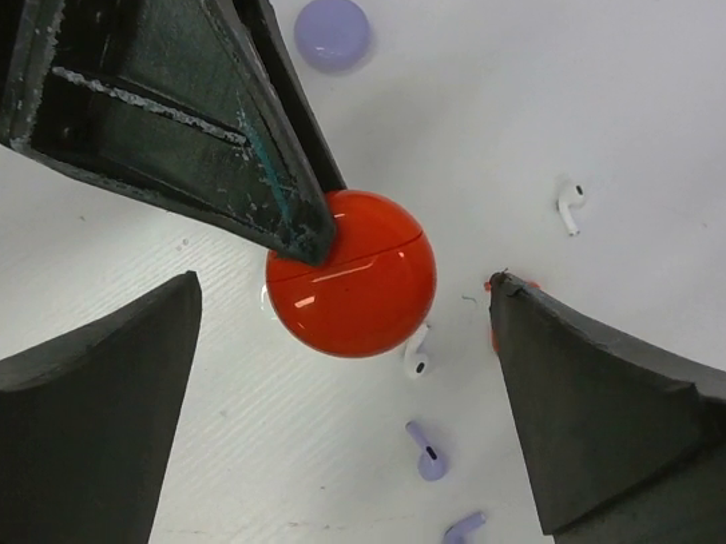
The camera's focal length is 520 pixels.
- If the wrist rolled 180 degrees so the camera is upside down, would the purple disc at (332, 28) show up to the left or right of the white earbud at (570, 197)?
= right
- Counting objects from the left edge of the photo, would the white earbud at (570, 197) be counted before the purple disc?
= no
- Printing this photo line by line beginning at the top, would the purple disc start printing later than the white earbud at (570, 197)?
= no
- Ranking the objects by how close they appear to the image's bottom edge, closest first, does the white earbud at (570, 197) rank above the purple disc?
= yes
